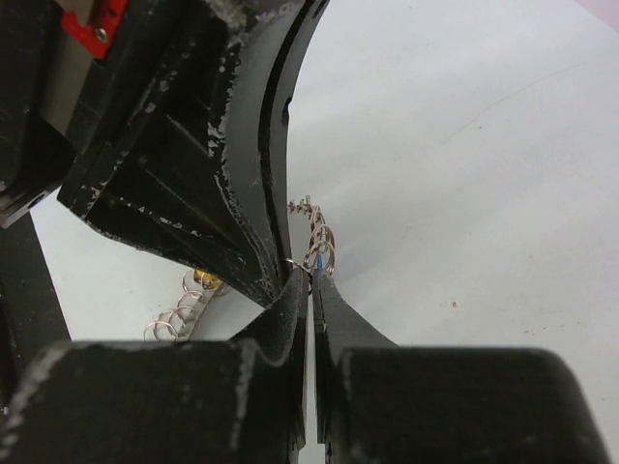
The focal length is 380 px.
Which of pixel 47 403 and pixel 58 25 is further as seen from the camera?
pixel 58 25

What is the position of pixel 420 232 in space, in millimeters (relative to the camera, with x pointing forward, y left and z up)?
(319, -90, 1)

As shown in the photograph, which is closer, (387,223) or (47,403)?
(47,403)

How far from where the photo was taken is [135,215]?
0.440ft

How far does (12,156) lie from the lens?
3.71 inches

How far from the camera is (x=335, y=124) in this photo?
1.201 ft

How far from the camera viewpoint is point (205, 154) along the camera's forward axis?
0.10m

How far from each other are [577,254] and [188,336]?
32.7 cm

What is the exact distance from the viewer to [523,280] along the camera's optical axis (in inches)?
12.12

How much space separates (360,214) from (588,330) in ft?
0.66

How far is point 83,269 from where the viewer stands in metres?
0.27

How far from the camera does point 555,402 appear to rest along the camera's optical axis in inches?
1.22

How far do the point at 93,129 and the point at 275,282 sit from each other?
8.9cm

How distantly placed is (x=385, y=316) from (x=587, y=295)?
0.17 metres

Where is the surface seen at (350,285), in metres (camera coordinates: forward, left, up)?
(0.289, -0.028, -0.039)

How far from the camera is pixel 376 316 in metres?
0.28
